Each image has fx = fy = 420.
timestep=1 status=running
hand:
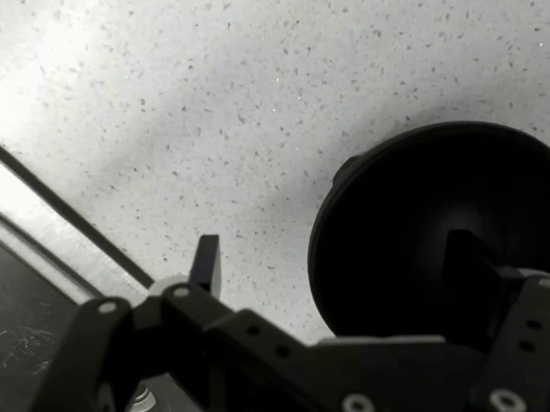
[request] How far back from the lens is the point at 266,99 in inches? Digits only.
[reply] 8.6
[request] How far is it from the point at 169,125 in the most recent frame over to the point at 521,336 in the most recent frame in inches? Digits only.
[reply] 7.2
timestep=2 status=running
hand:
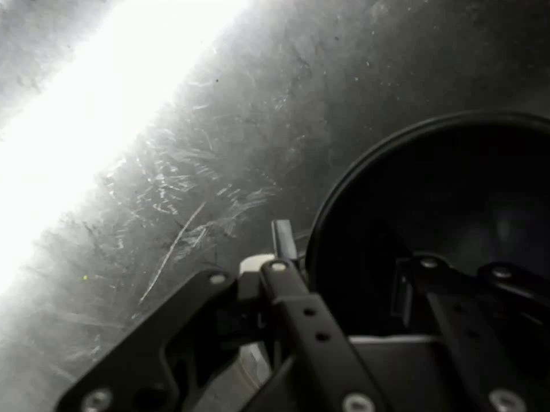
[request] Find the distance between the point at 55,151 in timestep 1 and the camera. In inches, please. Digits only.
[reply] 8.7
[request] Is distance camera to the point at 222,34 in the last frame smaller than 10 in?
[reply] Yes
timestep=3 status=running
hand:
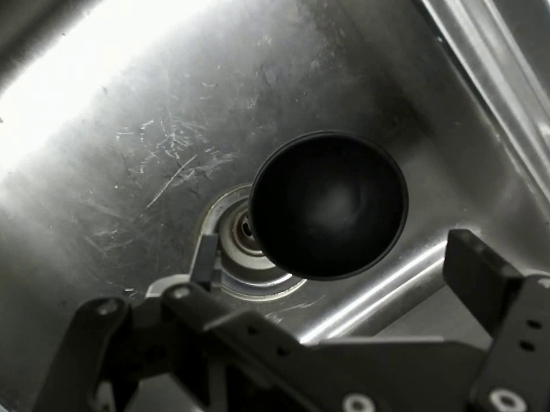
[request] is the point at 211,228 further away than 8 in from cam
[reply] Yes
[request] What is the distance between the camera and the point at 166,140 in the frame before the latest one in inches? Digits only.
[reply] 8.2
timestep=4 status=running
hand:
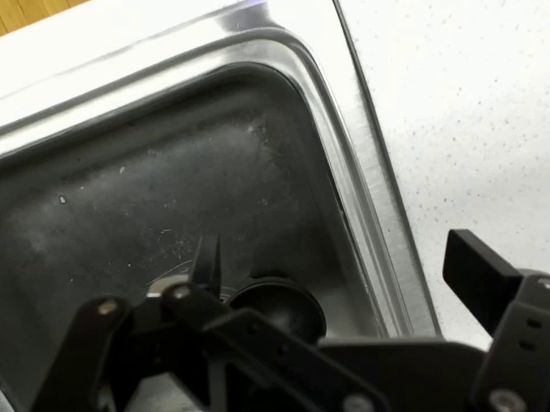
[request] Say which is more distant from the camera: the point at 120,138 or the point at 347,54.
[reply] point at 120,138
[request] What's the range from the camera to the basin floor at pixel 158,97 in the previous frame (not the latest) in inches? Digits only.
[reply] 13.5
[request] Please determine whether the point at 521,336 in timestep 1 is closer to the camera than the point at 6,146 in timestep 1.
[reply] Yes
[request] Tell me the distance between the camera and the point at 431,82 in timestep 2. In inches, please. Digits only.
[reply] 8.1
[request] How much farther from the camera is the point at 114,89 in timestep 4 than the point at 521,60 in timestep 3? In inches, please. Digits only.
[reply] 3.7
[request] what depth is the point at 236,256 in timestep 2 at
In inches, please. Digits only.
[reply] 8.7
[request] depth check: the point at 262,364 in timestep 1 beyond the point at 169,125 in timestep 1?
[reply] No
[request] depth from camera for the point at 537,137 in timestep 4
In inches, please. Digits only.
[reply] 14.9
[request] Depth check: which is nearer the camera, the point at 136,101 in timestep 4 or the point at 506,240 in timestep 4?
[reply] point at 136,101 in timestep 4
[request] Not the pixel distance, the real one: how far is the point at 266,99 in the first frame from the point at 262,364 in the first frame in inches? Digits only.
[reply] 6.4
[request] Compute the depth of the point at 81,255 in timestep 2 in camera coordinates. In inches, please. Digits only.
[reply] 8.5
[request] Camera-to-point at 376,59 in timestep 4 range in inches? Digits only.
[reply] 13.5
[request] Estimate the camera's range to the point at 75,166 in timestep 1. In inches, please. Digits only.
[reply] 8.8
